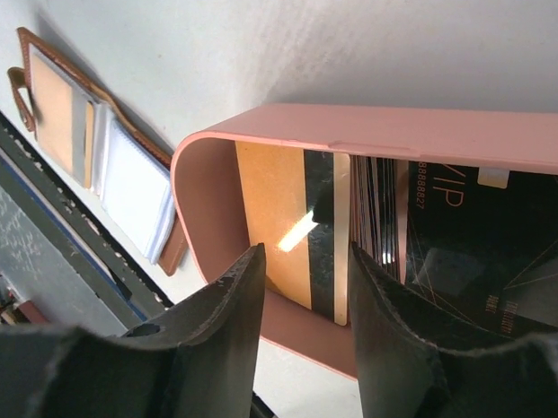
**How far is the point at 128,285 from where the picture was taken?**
15.0 inches

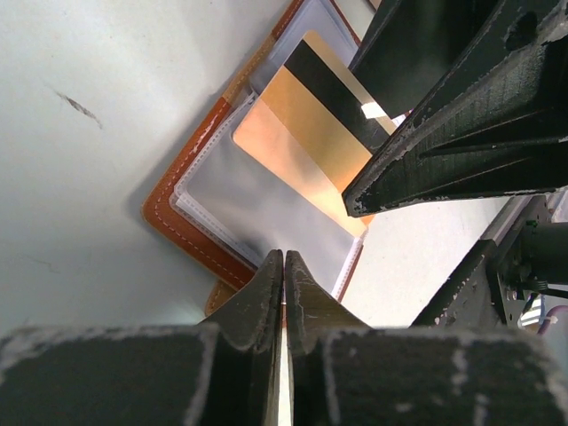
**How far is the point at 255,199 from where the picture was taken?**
6.0 inches

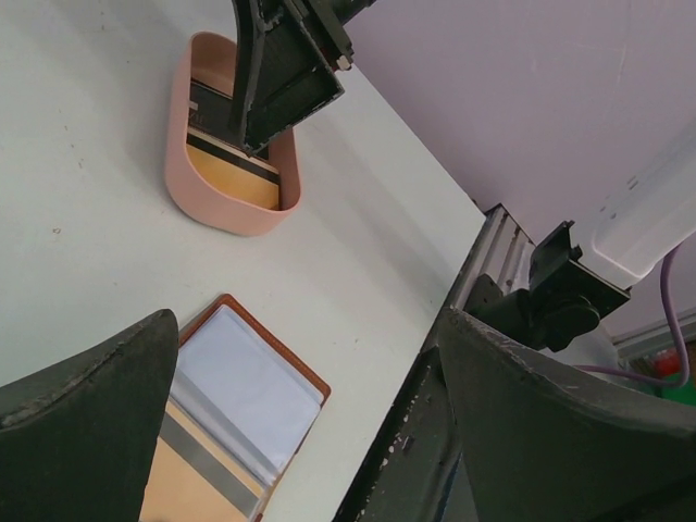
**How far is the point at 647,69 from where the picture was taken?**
23.9 inches

